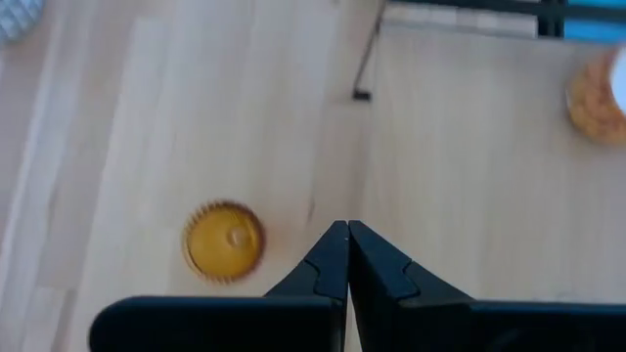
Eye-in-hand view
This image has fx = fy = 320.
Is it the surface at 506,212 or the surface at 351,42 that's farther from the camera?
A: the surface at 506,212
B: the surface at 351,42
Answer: B
